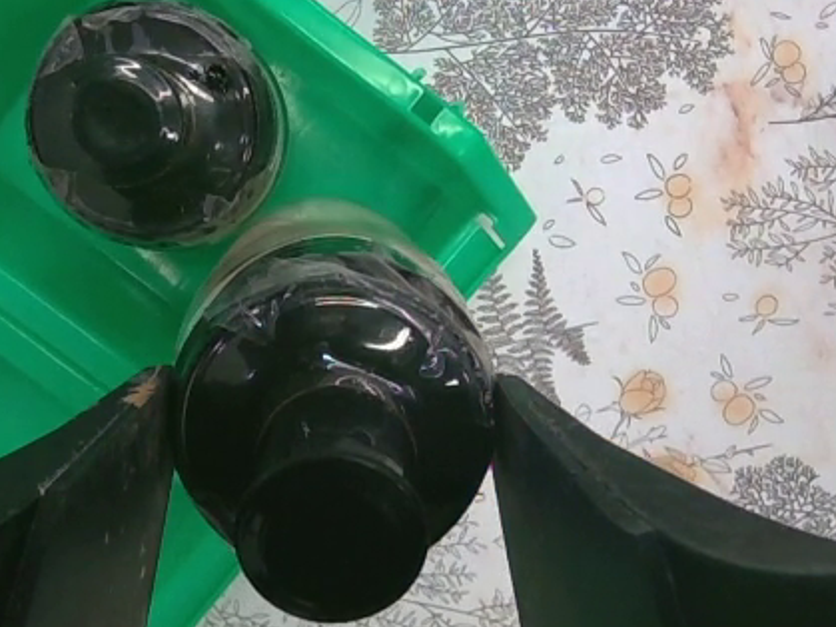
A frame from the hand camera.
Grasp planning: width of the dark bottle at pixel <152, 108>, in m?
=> Approximately 0.059 meters
